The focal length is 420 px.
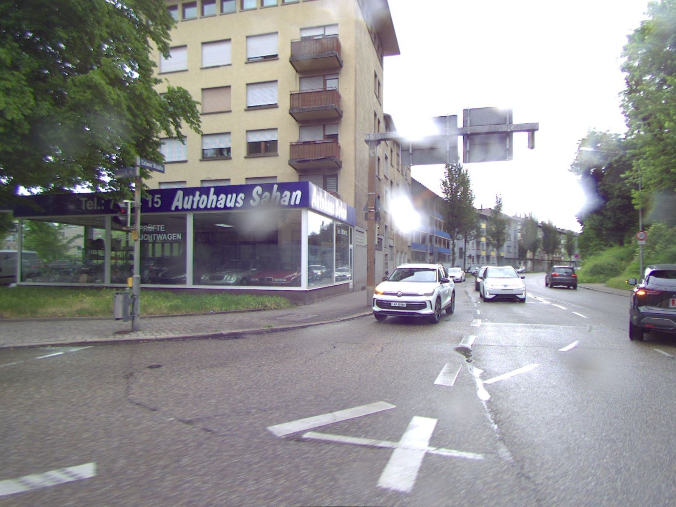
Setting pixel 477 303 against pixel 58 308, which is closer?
pixel 58 308

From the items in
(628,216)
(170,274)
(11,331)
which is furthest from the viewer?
(628,216)

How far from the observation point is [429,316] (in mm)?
11913

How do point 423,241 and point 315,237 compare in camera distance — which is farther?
point 423,241

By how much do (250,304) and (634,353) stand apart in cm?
1003

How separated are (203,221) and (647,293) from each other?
20.9 metres

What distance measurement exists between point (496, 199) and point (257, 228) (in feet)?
208

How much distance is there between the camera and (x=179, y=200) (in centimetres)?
1683

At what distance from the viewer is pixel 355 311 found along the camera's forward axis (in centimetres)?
1315

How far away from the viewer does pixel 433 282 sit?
39.1 feet

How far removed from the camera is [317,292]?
17.2 metres

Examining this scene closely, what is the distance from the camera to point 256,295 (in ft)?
45.1

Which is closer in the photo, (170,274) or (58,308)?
(58,308)

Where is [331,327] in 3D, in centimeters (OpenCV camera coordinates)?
(-15, 165, 970)

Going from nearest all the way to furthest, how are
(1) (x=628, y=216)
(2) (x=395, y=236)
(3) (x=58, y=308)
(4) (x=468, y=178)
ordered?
(3) (x=58, y=308)
(2) (x=395, y=236)
(1) (x=628, y=216)
(4) (x=468, y=178)

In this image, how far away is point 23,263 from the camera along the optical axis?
69.7 ft

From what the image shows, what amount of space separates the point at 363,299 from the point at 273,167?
11750mm

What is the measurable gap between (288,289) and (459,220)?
41.9 meters

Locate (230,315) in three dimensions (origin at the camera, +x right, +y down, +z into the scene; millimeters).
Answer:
(-2833, 1579, 10988)

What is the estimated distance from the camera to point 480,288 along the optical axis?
19.5m

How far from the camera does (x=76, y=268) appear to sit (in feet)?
62.5

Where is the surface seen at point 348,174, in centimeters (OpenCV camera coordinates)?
(59, -425, 2337)

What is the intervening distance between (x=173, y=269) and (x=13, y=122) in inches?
354
